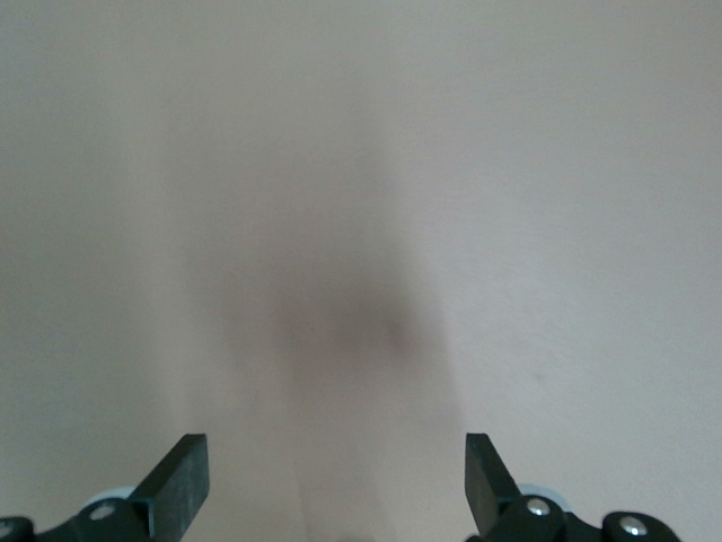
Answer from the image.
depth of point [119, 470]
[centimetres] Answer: 27.4
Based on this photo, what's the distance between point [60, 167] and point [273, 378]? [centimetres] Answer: 19.2
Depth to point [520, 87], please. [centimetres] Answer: 24.4
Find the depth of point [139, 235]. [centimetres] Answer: 27.1
